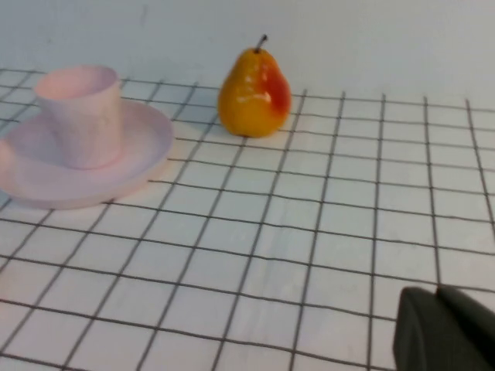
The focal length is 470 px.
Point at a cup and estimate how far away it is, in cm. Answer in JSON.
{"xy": [80, 107], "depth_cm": 41.2}
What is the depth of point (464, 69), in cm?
53.7
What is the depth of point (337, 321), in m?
0.331
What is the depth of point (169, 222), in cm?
40.9
